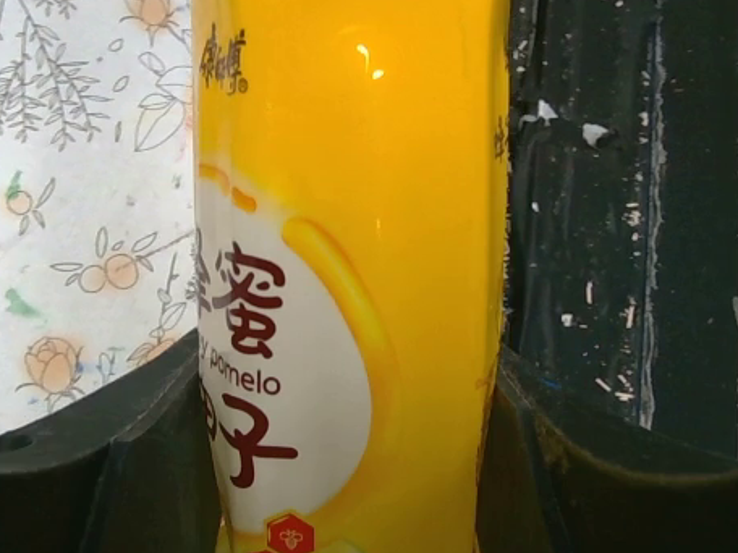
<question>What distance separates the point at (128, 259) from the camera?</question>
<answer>Roughly 22.7 cm.</answer>
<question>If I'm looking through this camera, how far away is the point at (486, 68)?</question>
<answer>The point at (486, 68) sits about 7.8 cm away.</answer>
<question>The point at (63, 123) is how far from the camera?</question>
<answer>Around 22.5 cm.</answer>
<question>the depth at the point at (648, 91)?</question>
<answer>The point at (648, 91) sits about 31.7 cm away.</answer>
